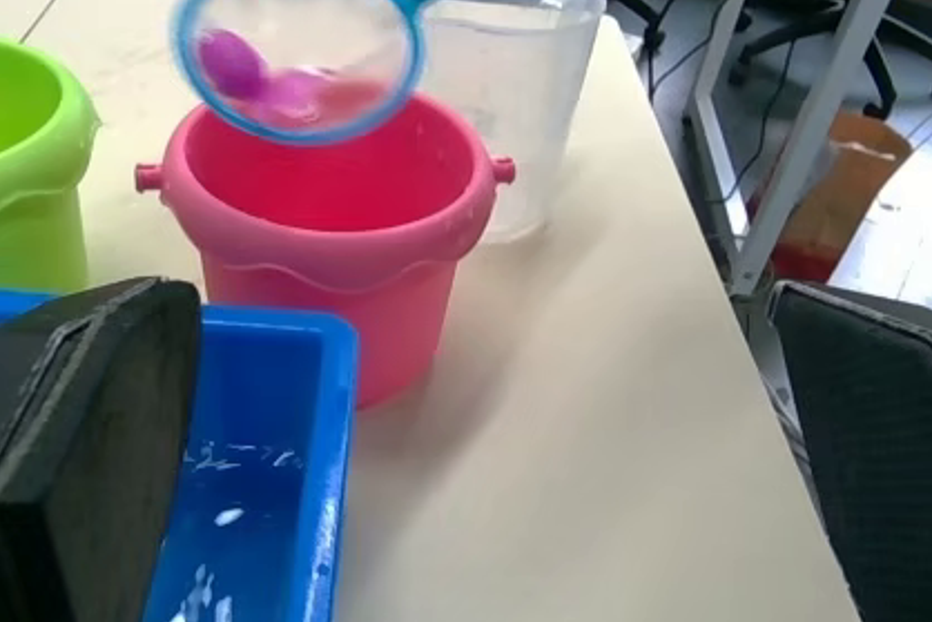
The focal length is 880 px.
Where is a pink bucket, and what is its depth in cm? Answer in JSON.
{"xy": [375, 248], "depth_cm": 26.2}
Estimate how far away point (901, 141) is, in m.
1.42
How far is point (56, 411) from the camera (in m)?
0.06
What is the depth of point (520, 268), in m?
0.41
